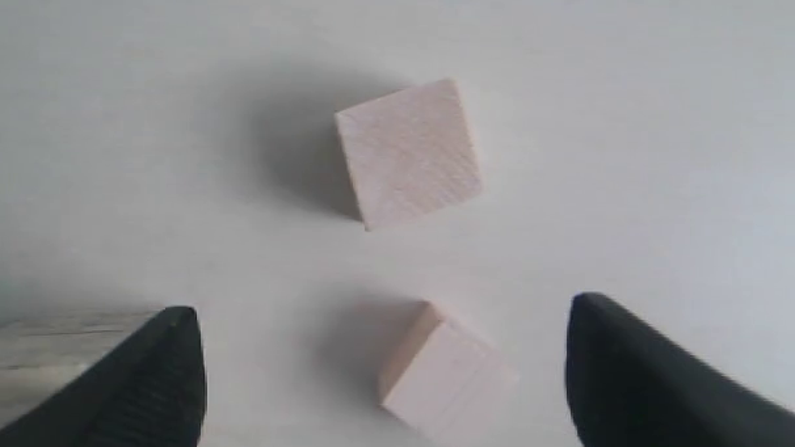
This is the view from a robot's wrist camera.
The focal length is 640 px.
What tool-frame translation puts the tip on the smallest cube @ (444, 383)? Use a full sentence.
My fingers reach the smallest cube @ (444, 383) once I move 0.028 m to the right, 0.094 m down and 0.108 m forward.
